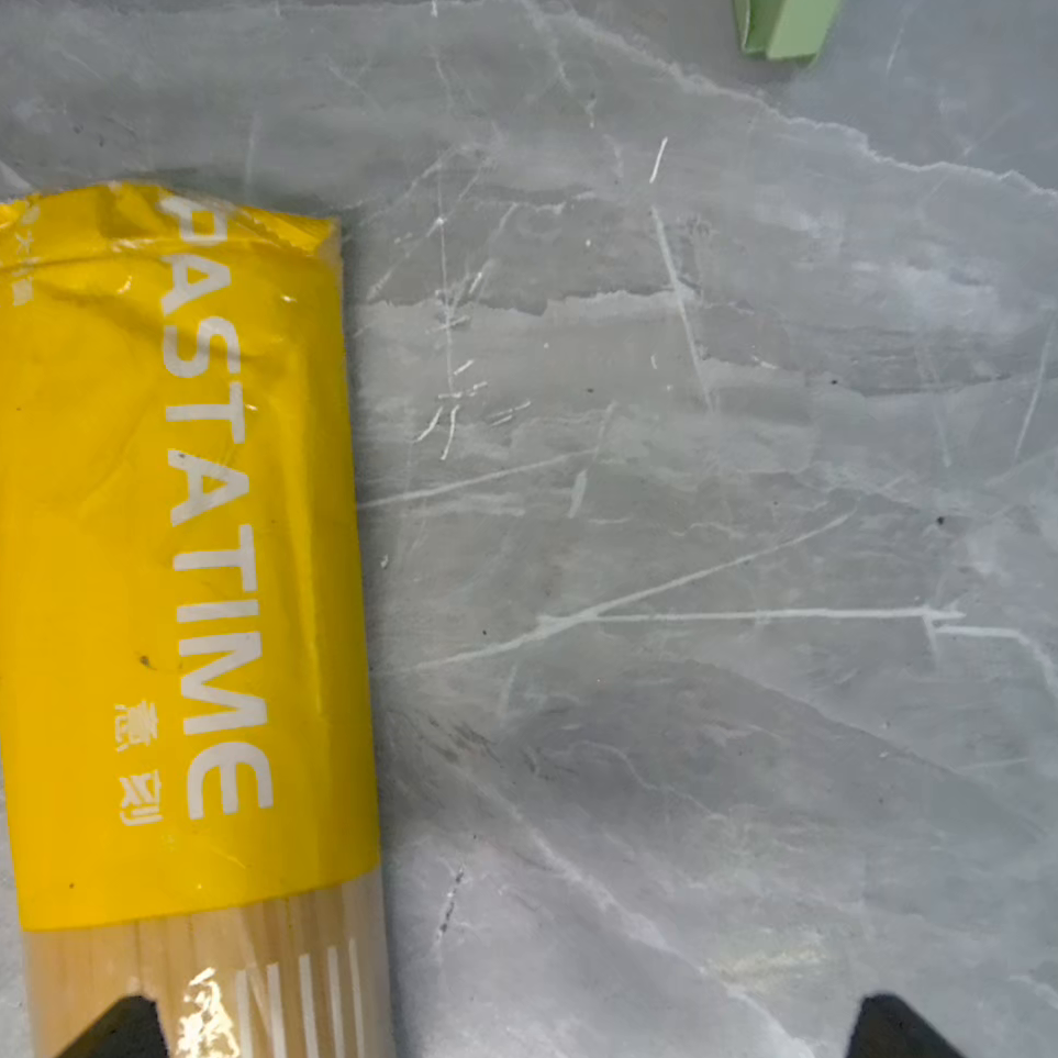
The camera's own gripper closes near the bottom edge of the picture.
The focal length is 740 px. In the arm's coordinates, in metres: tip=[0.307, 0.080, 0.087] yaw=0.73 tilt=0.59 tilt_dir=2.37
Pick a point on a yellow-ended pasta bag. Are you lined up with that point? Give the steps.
Yellow-ended pasta bag: pixel (144, 305)
Spot straight below the gripper: (523, 888)
Offset right in the image ≈ -0.078 m
Offset up in the image ≈ 0.117 m
Image right, in the arm's axes = (cos(yaw), sin(yaw)) = (cos(0.73), sin(0.73)) = (0.745, 0.667)
Image up, in the arm's axes = (-sin(yaw), cos(yaw)) = (-0.667, 0.745)
Move = offset right · image right + offset up · image up = -0.078 · (0.745, 0.667) + 0.117 · (-0.667, 0.745) = (-0.136, 0.035) m
Target = tip + move = (0.307, 0.080) + (-0.136, 0.035) = (0.171, 0.115) m
Distance to move = √((-0.136)² + 0.035²) = 0.140 m
Lined up (within 0.02 m)? 0.140 ≥ 0.02, so no
